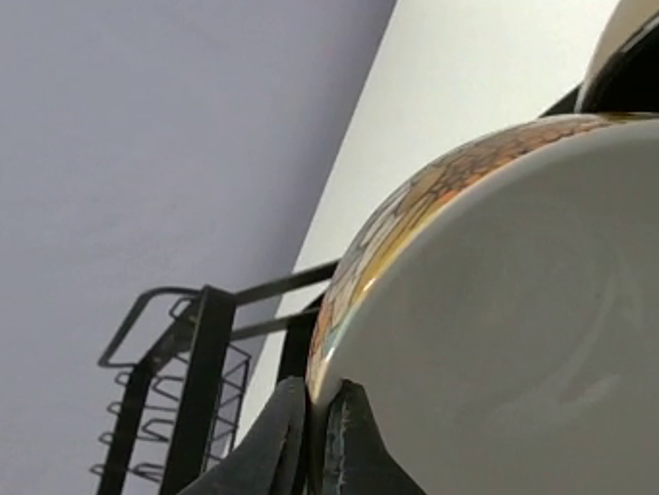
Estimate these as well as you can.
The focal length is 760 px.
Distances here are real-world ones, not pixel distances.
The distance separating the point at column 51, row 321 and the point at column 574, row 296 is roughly 61 centimetres.
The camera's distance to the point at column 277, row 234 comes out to 75 centimetres.
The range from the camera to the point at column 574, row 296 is 19 centimetres.
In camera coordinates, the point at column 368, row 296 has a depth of 13 centimetres.
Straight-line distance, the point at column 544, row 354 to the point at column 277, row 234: 57 centimetres.
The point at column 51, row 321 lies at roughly 71 centimetres from the camera.
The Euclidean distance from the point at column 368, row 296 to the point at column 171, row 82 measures 61 centimetres.
